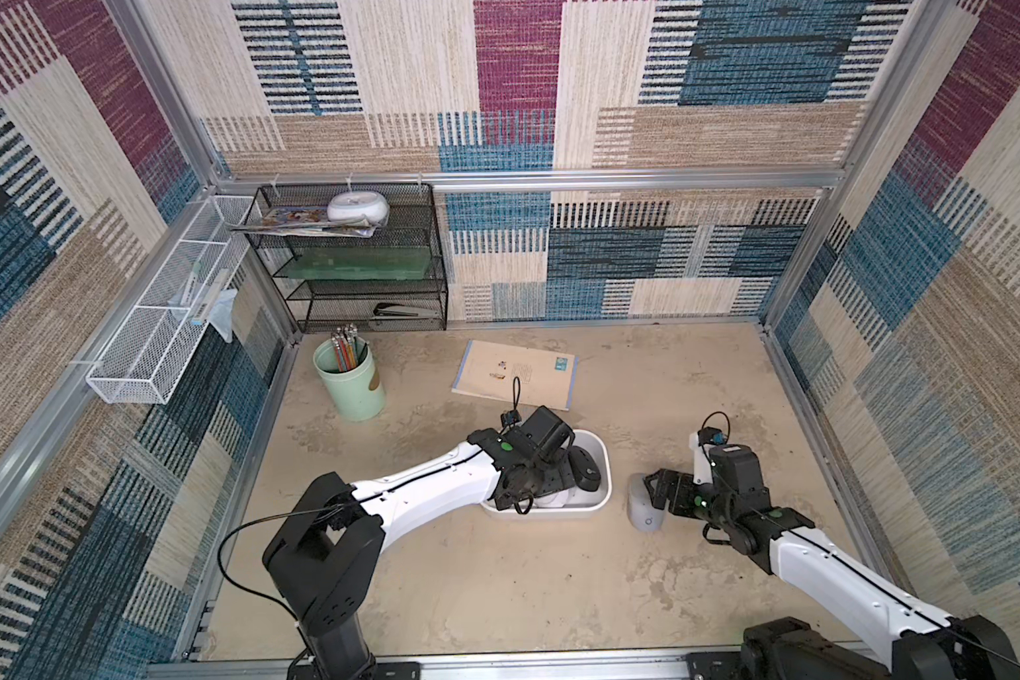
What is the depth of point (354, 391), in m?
1.003
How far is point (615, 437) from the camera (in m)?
1.032
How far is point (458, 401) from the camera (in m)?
1.082
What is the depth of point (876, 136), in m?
0.885
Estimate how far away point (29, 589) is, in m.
0.587
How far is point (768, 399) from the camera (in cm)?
109.4
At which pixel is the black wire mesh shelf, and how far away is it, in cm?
(384, 283), 116.3 cm
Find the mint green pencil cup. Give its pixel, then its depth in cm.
(358, 394), 100.8 cm
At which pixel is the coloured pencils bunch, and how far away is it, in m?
(348, 350), 0.975 m
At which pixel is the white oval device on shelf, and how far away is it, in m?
(372, 207), 0.895 m
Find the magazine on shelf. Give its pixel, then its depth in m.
(303, 221), 0.934 m
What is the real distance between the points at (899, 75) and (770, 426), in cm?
64.1
